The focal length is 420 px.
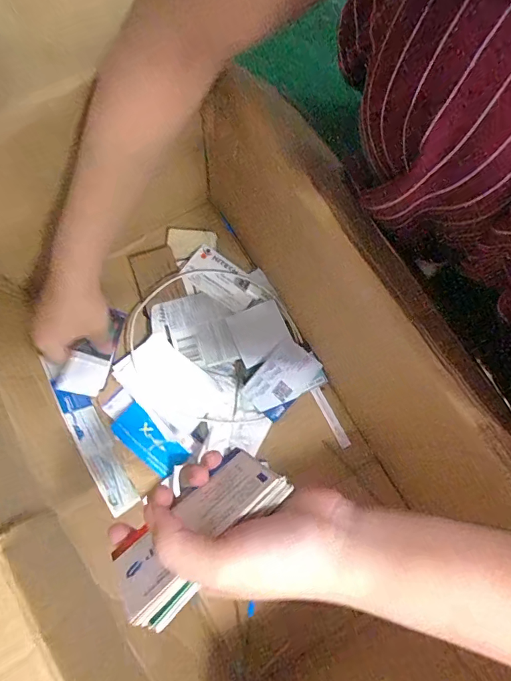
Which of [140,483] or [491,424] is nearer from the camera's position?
[491,424]

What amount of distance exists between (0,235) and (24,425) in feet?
0.56

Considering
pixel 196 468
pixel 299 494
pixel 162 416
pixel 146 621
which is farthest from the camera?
pixel 162 416

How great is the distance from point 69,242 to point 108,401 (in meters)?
0.22

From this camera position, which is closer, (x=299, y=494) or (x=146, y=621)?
(x=146, y=621)

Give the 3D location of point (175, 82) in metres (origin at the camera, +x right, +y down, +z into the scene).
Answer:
(-0.053, -0.172, 0.274)

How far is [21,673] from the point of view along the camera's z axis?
9.00 inches

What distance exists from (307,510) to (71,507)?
0.26 meters

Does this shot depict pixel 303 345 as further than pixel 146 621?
Yes

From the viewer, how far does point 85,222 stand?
320mm

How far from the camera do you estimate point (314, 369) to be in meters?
0.49

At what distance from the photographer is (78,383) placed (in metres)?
0.42

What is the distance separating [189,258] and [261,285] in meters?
0.09

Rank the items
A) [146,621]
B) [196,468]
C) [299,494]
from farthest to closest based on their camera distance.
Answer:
[196,468] → [299,494] → [146,621]

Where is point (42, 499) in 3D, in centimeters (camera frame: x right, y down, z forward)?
(-17.1, 12.8, 34.0)

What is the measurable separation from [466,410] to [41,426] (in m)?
0.37

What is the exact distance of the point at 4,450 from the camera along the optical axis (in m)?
0.32

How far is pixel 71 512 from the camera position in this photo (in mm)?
370

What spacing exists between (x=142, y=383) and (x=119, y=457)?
0.285ft

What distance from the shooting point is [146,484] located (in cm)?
47.0

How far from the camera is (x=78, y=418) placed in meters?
0.45

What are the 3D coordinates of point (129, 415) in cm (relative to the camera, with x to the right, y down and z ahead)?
(-14.2, 8.4, 47.4)

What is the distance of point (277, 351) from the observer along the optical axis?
19.29 inches
